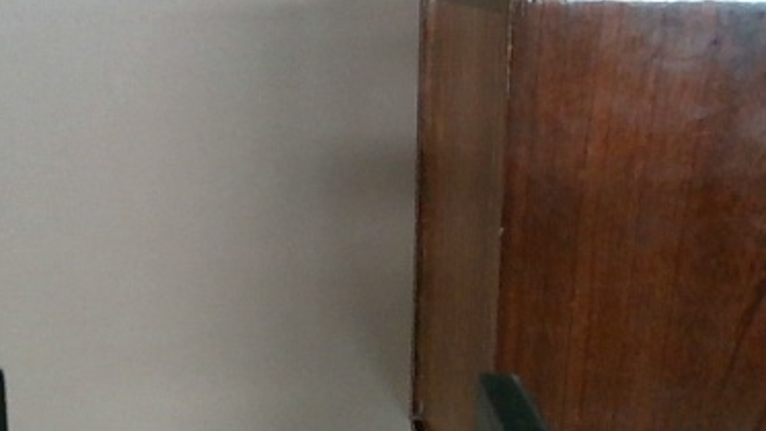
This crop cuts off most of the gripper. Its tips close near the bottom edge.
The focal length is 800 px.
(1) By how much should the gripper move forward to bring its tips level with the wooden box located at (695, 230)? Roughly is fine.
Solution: 0.22 m
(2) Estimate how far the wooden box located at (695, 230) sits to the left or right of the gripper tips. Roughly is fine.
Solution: right 0.21 m
